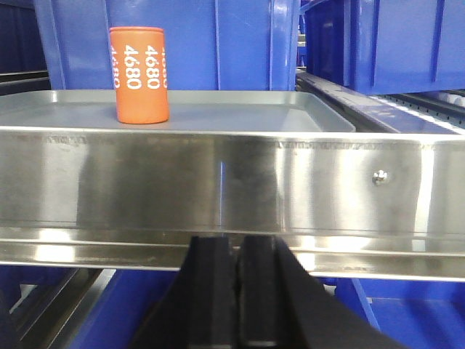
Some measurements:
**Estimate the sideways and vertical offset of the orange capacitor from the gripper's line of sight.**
left by 7.8cm / up by 3.1cm

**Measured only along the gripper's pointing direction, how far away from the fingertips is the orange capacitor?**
21.1cm

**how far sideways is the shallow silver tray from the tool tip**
right by 1.1cm

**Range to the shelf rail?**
20.7cm

